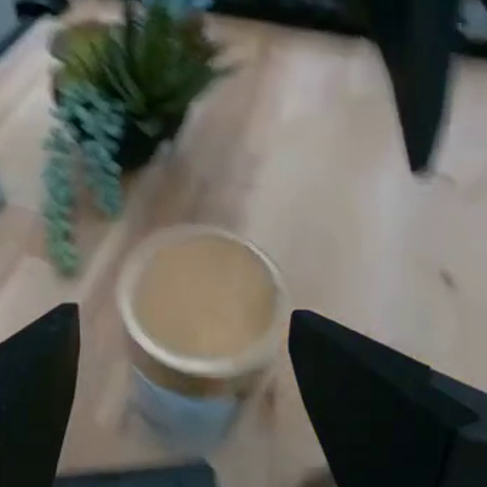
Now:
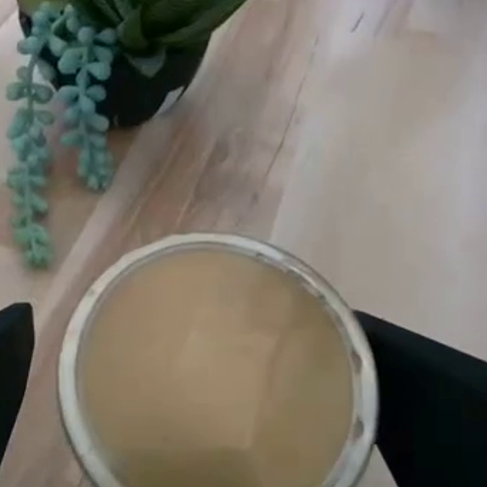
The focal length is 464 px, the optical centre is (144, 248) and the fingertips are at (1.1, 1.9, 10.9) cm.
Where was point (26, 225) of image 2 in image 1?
[58, 244]
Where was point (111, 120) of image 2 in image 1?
[123, 166]
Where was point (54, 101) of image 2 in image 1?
[78, 152]
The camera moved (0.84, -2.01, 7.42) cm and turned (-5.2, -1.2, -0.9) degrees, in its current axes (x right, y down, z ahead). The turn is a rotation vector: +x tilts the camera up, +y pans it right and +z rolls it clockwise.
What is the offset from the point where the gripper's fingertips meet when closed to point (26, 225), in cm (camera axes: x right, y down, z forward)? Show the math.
Match in image 1: (58, 244)
Lens distortion: small
Corrected for the turn = (58, 244) rotated by (5.2, 1.2, 0.9) degrees = (68, 201)
Shift in x = 68 - 26 = 42 px
Pixels from centre = 68 - 144 = -76 px
Depth = (focal length × move right - pixels from centre × move ahead) / shift = (464 × 0.84 - (-76) × 7.42) / 42 = (389.76 - (-563.92)) / 42 = 953.68 / 42 = 22.7 cm
Right of the camera = (x - centre x) × depth / focal length = (26 - 144) × 22.7 / 464 = -5.8 cm
Down from the camera = (y - centre y) × depth / focal length = (225 - 248) × 22.7 / 464 = -1.1 cm
Offset = (right, down, depth) - fingertips = (-5.8, -1.1, 22.7) - (1.1, 1.9, 10.9) = (-6.9, -3.0, 11.8) cm
Is that point where the fingertips would close? no
